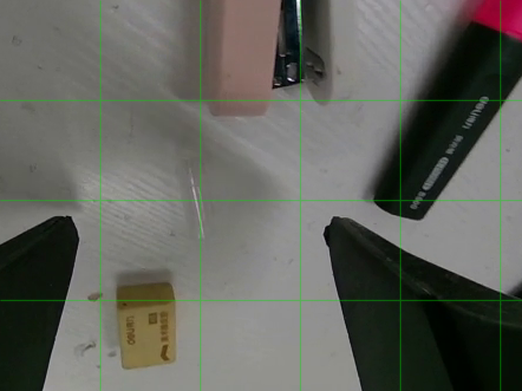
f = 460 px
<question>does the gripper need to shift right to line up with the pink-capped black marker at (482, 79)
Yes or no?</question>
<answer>Yes.</answer>
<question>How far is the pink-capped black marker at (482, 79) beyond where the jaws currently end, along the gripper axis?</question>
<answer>~4.0 cm.</answer>
